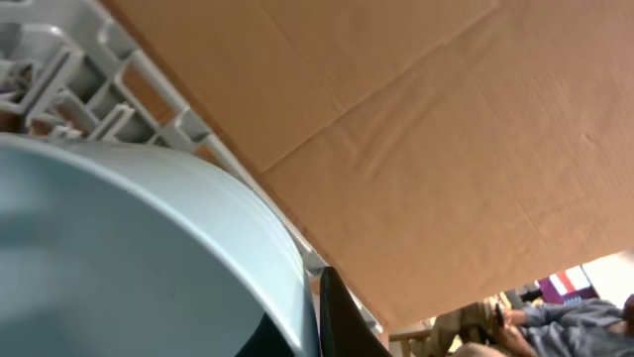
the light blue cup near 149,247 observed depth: 0.11 meters
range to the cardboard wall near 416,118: 0.44 meters
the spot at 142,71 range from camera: 0.29 meters
